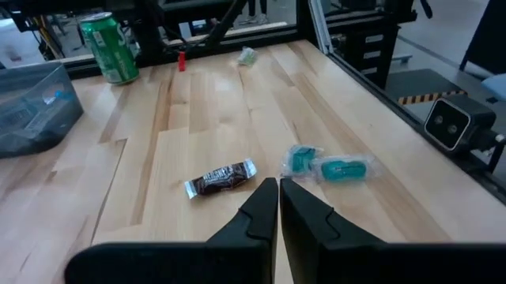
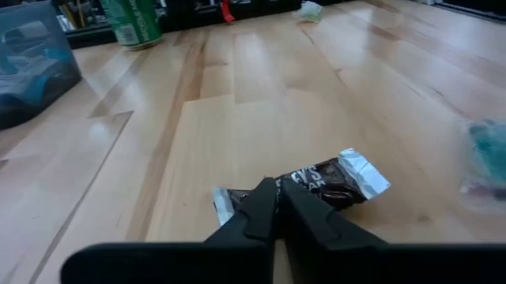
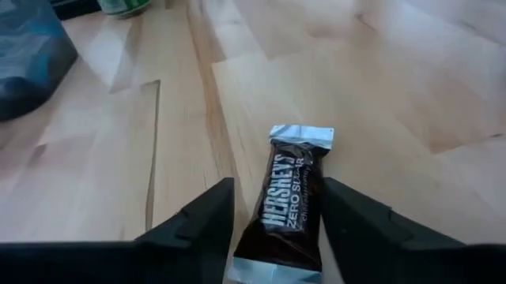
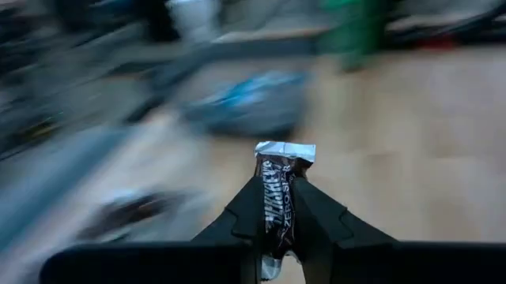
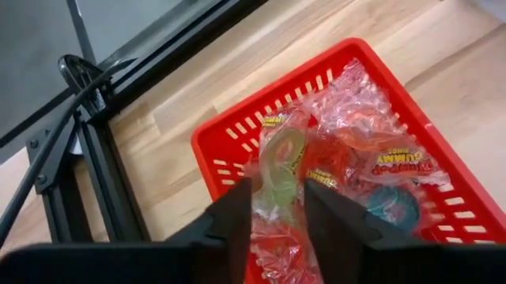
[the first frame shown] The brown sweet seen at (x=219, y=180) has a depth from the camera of 26.3 cm.
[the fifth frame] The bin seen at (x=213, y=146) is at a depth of 16.1 cm.
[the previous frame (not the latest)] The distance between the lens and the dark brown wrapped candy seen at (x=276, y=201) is 9.2 cm.
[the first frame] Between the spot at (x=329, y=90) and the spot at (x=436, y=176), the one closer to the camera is the spot at (x=436, y=176).
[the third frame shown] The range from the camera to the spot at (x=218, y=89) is 17.0 cm.
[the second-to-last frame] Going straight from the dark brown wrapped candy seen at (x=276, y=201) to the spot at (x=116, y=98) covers 291.5 cm.
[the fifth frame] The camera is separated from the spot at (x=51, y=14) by 175.9 cm.
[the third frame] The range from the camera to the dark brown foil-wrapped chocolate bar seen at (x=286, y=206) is 8.8 cm.
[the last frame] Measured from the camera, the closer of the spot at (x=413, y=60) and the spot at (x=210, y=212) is the spot at (x=210, y=212).
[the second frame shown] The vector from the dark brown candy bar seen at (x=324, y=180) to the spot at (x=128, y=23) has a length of 36.3 cm.
